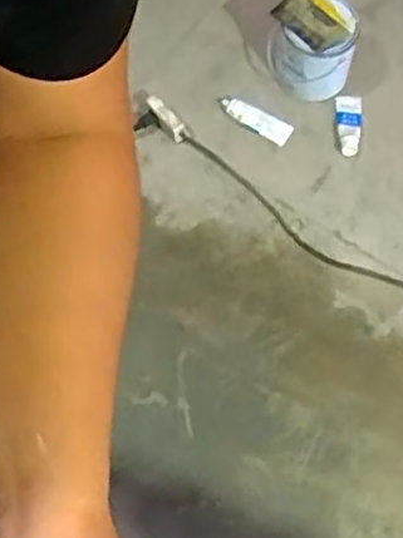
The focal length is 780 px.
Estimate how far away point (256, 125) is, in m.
1.499
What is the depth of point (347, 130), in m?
1.505
